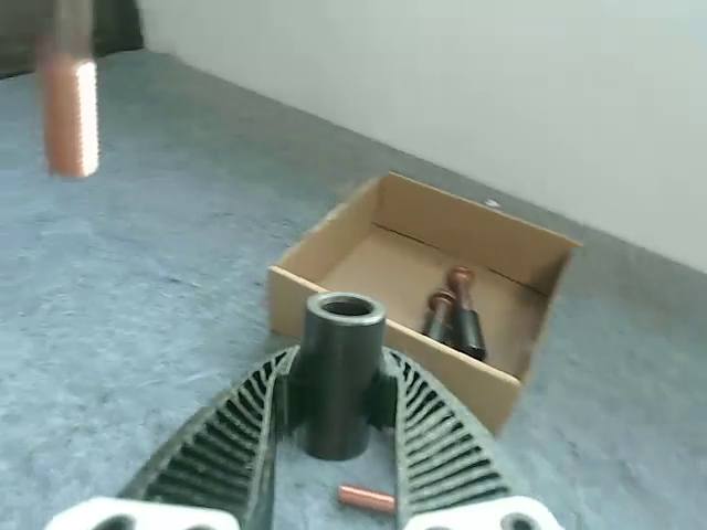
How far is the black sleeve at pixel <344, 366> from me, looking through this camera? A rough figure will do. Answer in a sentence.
The depth of the black sleeve at pixel <344, 366> is 10 centimeters.
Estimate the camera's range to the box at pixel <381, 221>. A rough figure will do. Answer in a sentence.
The box at pixel <381, 221> is at a depth of 42 centimeters.
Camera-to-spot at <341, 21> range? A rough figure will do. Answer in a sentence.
The camera sees the spot at <341, 21> at a depth of 51 centimeters.
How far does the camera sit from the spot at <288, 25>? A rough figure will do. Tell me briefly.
The depth of the spot at <288, 25> is 56 centimeters.
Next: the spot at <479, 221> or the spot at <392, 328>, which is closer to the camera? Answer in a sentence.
Checking the spot at <479, 221> against the spot at <392, 328>, the one with less depth is the spot at <392, 328>.
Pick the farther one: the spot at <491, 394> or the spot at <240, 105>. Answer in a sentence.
Ranking the spot at <491, 394> and the spot at <240, 105> by depth, the farther comes out as the spot at <240, 105>.
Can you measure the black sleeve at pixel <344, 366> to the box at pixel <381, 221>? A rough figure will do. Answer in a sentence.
Measured in 3D, the distance from the black sleeve at pixel <344, 366> to the box at pixel <381, 221> is 32 centimeters.
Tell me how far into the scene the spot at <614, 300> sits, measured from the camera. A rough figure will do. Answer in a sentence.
The distance from the camera to the spot at <614, 300> is 38 centimeters.
